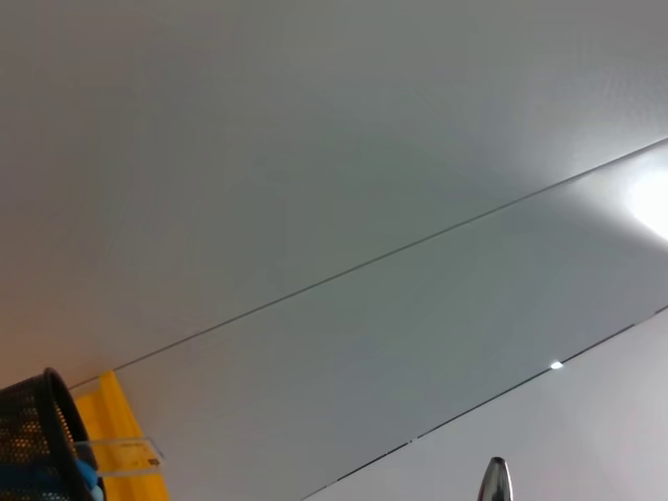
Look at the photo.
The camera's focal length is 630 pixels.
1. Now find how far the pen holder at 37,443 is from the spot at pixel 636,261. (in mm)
~809 millimetres
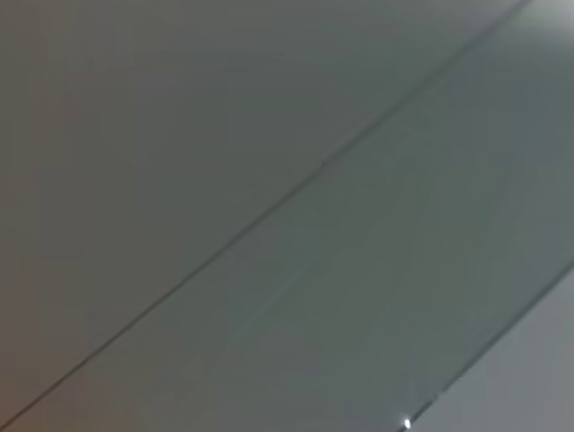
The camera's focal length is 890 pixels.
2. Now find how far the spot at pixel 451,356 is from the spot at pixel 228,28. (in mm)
~514 millimetres
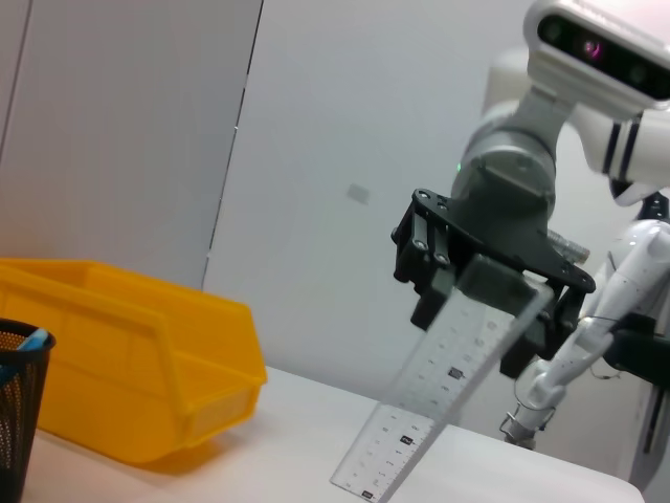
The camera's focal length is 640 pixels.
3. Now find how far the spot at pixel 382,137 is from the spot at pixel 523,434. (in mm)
~1554 millimetres
